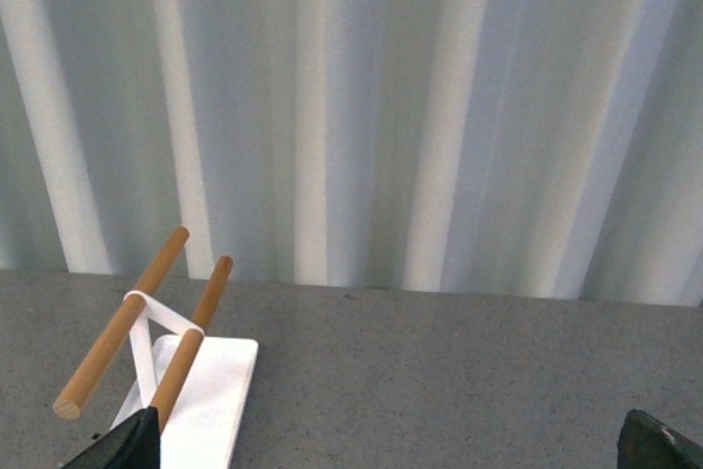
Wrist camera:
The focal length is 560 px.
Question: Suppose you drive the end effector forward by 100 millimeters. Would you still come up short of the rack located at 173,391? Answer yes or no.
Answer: Yes

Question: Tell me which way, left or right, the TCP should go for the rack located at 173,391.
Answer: Left

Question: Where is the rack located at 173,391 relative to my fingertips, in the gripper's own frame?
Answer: Left by 109 millimeters / down by 146 millimeters / forward by 201 millimeters

